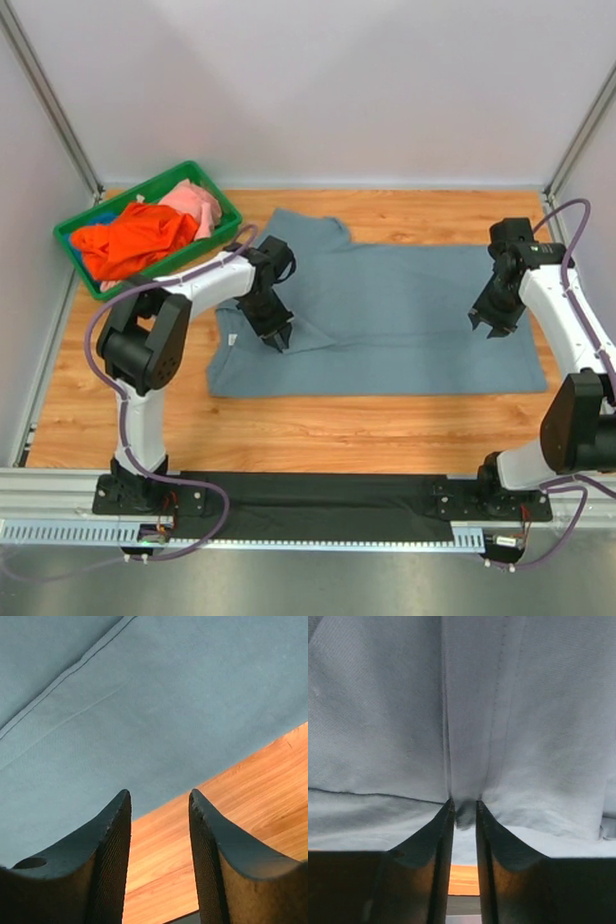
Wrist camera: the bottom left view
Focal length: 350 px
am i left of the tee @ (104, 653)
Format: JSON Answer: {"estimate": false}
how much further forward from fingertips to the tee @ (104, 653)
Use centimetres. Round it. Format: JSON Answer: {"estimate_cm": 12}
